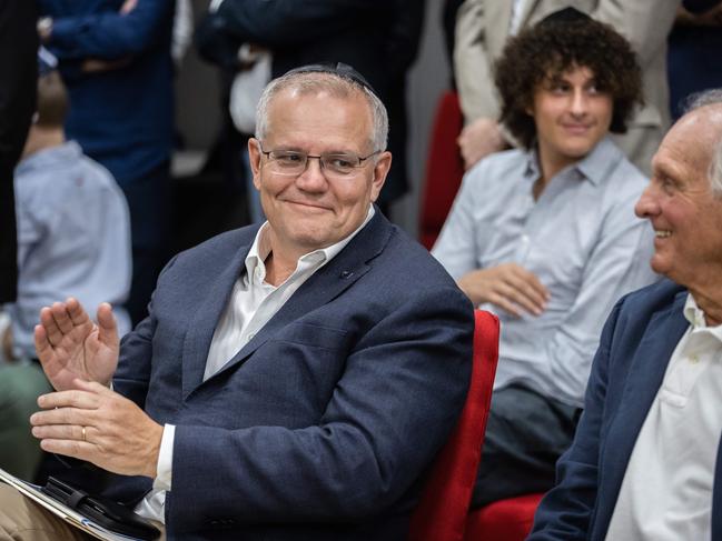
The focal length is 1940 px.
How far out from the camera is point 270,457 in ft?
10.0

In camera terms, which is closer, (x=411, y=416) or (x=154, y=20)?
(x=411, y=416)

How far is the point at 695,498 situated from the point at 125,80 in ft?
14.4

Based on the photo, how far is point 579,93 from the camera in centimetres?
458

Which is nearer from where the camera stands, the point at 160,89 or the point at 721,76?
the point at 721,76

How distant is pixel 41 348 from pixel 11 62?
1738mm

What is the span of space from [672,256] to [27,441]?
2005mm

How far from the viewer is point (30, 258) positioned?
5.76 metres

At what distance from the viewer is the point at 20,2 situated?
5027mm

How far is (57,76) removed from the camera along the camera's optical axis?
19.3 ft

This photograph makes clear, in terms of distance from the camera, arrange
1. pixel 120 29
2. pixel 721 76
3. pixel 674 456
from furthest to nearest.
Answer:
pixel 120 29 → pixel 721 76 → pixel 674 456

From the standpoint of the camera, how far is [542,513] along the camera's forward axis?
334cm

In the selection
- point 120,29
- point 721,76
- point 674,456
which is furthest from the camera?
point 120,29

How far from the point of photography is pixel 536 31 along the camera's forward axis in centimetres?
472

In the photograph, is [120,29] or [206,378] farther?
[120,29]

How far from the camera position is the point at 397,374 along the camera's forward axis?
3104mm

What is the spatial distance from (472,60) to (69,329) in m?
2.36

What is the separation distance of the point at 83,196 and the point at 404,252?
261 centimetres

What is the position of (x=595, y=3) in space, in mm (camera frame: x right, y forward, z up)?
(608, 5016, 691)

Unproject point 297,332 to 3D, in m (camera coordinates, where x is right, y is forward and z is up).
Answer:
(-0.11, 3.24, -0.10)

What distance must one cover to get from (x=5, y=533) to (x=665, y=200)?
1232 mm

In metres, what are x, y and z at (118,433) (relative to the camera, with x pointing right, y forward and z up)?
(-0.37, 2.99, -0.25)

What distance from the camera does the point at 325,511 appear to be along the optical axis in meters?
3.06
